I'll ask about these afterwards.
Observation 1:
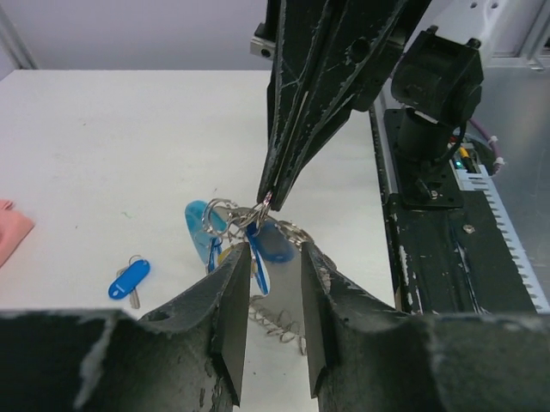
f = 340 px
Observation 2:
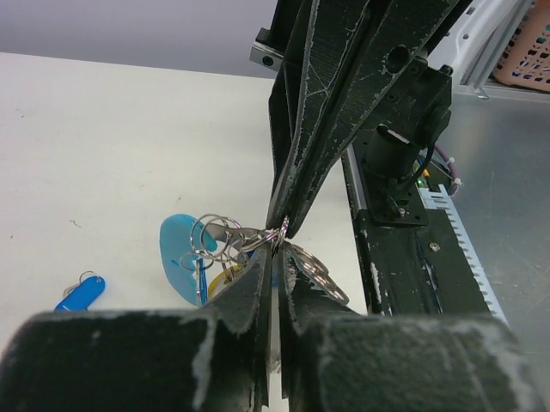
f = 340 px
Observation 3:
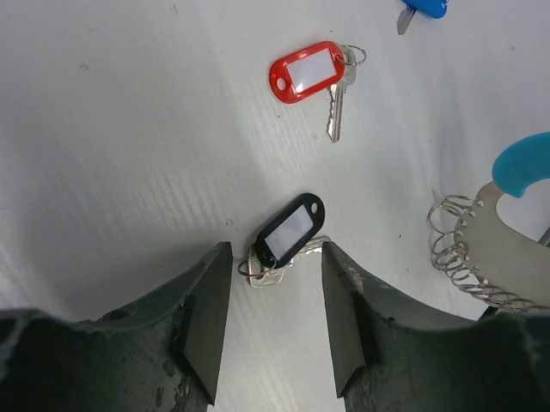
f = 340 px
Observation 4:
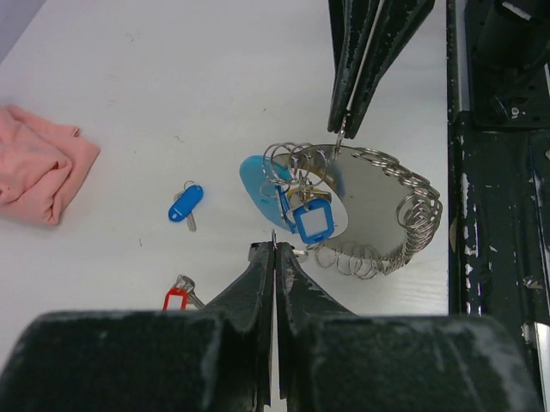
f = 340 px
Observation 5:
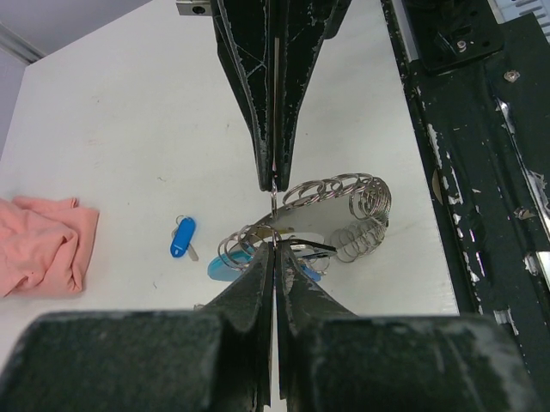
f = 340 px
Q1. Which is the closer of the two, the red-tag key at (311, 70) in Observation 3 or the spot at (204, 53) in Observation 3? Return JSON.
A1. {"answer": "spot at (204, 53) in Observation 3"}

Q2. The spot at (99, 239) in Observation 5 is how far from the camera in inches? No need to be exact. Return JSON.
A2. {"answer_in": 17}

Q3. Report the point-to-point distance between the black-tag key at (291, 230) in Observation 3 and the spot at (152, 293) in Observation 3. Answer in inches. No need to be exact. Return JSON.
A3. {"answer_in": 3}

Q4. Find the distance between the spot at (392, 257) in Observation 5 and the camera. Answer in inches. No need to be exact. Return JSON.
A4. {"answer_in": 11}

